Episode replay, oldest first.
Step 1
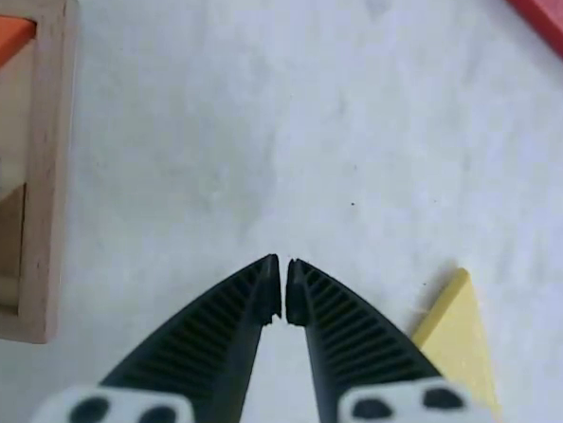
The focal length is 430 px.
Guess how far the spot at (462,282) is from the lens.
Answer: 16.2 cm
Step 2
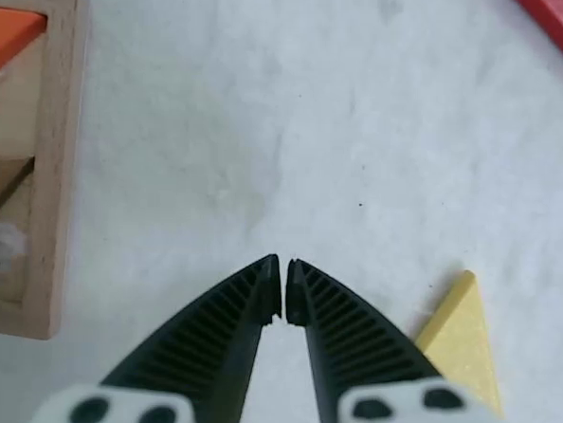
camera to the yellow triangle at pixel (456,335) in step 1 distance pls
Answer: 16.3 cm
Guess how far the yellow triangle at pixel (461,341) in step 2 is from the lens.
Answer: 16.3 cm
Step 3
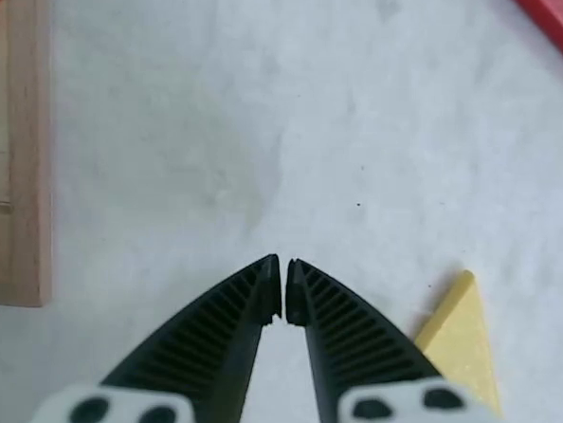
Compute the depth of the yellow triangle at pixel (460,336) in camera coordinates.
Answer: 16.3 cm
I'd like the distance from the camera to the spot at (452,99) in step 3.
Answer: 15.3 cm
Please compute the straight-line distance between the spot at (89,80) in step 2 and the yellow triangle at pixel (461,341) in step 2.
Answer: 16.6 cm
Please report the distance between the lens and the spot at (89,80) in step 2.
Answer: 15.3 cm
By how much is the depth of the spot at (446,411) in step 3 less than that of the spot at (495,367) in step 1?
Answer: 9.8 cm
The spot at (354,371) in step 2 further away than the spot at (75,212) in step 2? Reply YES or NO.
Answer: NO
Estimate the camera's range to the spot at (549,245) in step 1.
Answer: 16.2 cm
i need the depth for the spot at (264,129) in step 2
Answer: 15.5 cm
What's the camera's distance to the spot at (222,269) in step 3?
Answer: 16.5 cm
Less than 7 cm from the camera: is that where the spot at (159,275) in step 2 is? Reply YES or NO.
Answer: NO
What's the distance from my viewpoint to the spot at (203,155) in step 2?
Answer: 15.7 cm
